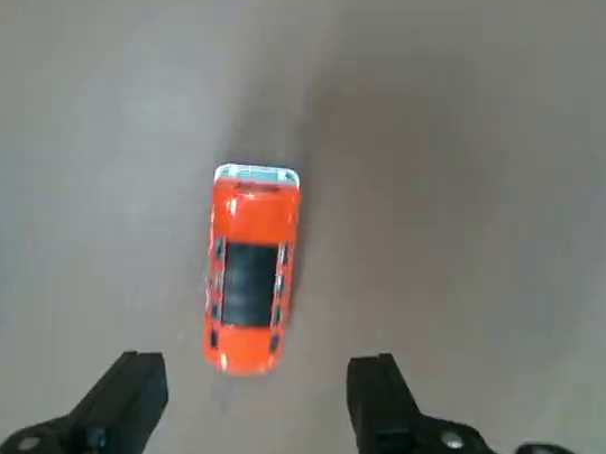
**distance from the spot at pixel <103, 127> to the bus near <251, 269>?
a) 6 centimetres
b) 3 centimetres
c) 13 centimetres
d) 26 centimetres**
c)

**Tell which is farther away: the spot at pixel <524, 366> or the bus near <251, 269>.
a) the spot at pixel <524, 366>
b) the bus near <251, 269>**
a)

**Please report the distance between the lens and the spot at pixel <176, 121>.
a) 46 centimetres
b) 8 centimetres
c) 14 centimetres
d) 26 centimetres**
d)

